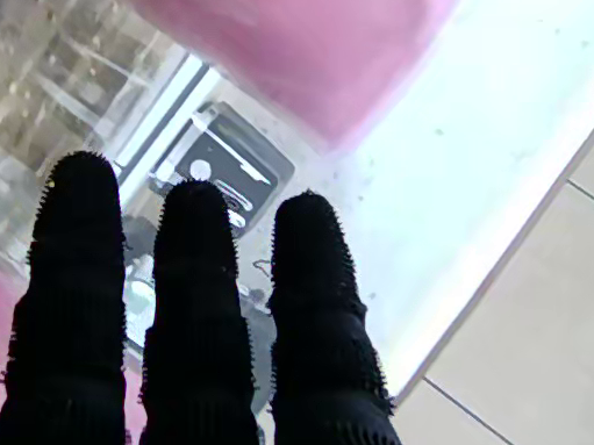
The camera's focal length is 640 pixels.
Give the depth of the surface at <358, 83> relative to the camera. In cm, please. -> 13.4 centimetres
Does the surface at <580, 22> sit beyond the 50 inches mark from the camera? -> no
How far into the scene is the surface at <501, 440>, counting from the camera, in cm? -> 66.9 centimetres
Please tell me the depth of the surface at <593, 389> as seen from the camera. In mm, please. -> 670 millimetres
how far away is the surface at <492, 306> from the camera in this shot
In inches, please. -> 25.7 inches
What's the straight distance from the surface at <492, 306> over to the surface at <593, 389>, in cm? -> 12.2 centimetres
